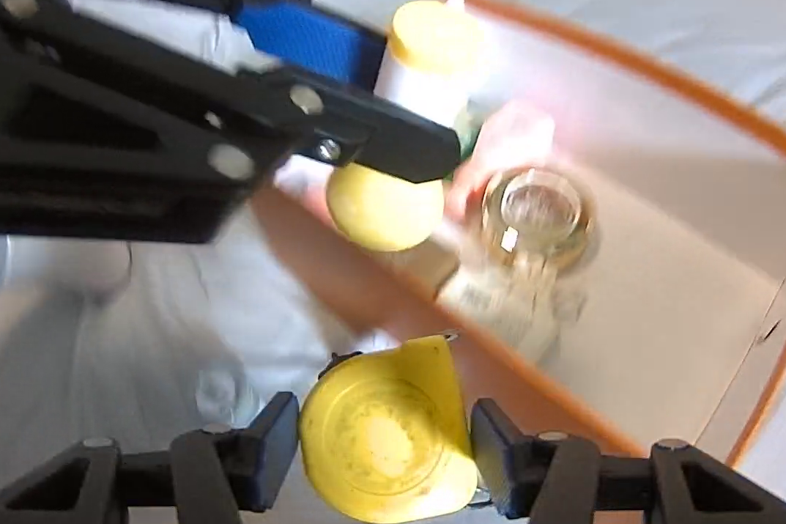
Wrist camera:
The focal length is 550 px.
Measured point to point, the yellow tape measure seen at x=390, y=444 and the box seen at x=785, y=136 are 29.2 centimeters apart.
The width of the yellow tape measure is 4.0 centimeters.
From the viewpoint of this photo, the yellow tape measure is 12.3 centimeters away.
